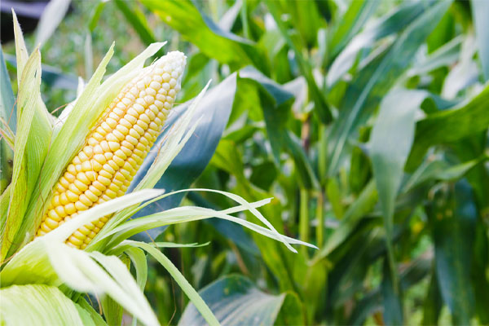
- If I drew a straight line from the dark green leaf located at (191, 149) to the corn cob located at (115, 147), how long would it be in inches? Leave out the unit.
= 4.2
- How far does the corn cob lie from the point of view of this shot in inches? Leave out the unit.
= 17.3
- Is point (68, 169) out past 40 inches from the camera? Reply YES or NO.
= NO.
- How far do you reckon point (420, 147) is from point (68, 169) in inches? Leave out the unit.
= 17.4
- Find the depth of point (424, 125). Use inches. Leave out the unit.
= 27.8
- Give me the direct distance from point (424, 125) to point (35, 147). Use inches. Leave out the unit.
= 17.5
